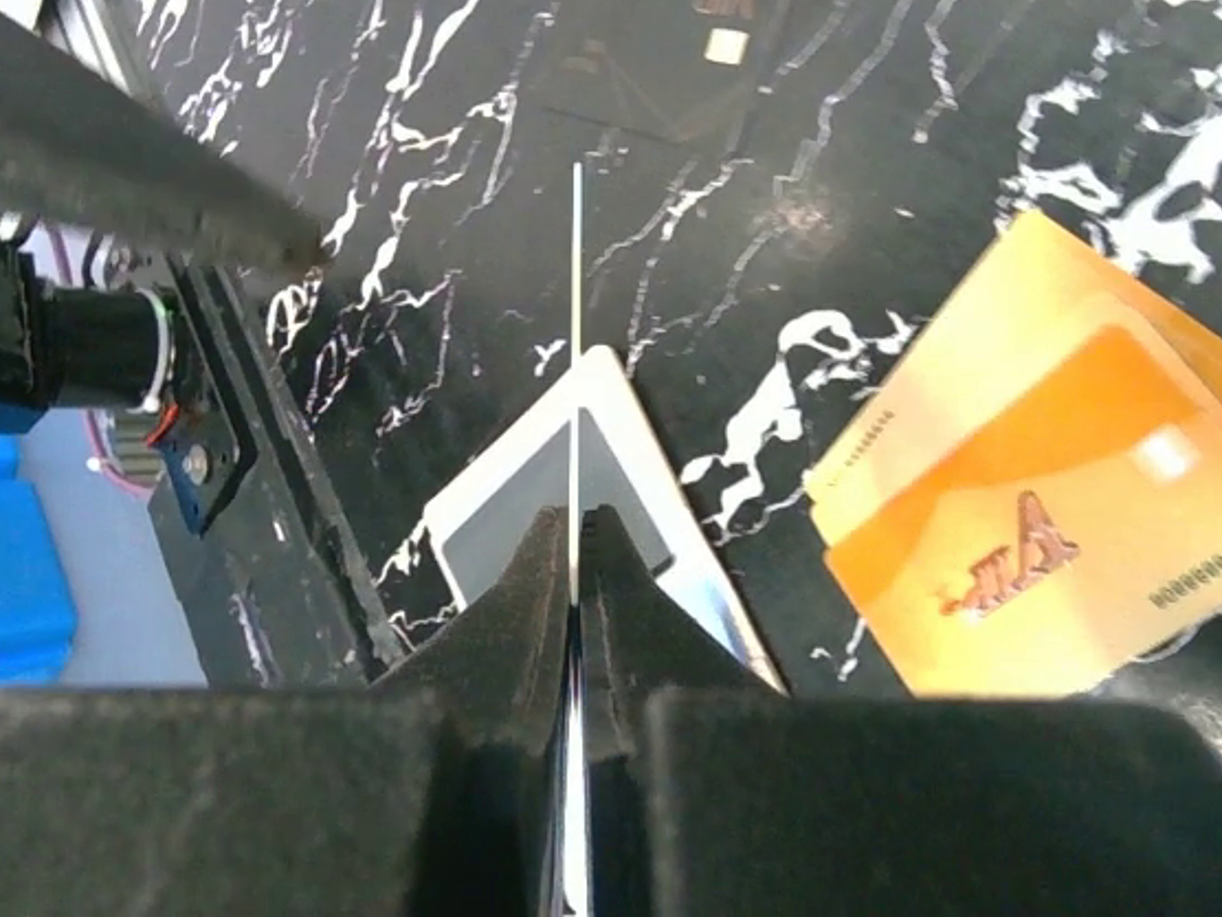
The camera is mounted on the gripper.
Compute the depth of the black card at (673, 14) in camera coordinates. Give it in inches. about 10.8 in
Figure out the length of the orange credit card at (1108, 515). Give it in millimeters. about 87 mm
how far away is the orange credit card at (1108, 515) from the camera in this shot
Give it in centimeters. about 18.9 cm
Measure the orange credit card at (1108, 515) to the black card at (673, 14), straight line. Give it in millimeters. about 177 mm
